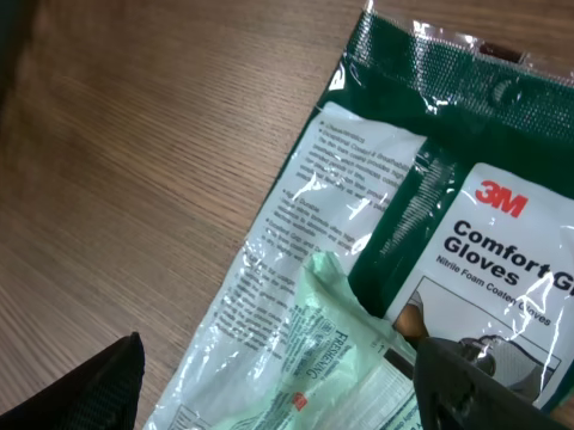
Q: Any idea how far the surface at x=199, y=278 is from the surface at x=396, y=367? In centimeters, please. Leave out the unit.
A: 11.9
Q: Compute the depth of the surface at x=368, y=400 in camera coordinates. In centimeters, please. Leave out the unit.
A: 12.0
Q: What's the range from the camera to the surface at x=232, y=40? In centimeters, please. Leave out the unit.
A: 21.2
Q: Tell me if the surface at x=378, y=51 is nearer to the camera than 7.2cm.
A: No
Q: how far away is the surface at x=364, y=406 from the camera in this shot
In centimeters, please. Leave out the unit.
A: 12.0
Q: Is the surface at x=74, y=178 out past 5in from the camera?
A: Yes
